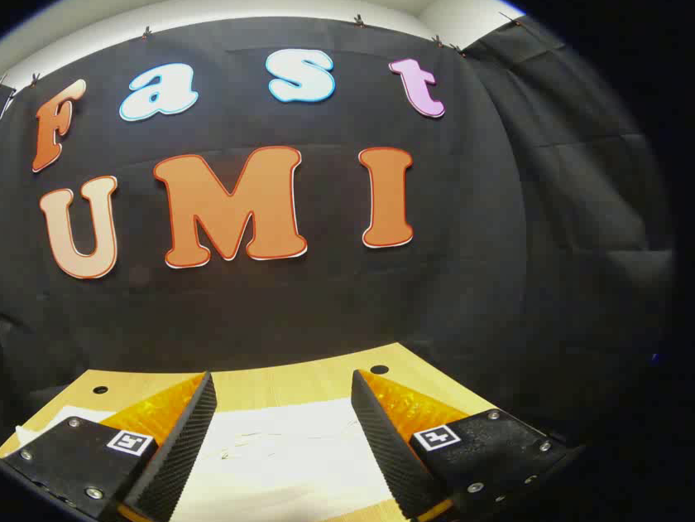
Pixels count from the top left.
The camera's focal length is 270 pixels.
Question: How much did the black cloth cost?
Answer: I can't tell the cloth's cost from the photo.

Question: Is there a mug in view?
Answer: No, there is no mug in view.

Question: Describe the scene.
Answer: A two-fingered gripper is held open over a light wooden table with white paper on it. Behind the table hangs a black cloth with colourful letters spelling "Fast UMI". The view is curved, as if through a fisheye lens.

Question: I need to know: is the point at pixel 283,461 over 20 centimetres from the camera? True or false?
Answer: true

Question: The spot at 352,340 — depth? Use cm. Leave out the unit.
Answer: 83

Question: From this vantage point, how far off is the spot at 424,263? Use cm. Leave out the unit.
Answer: 85

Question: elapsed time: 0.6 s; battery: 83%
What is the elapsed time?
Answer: The elapsed time is 0.6 s.

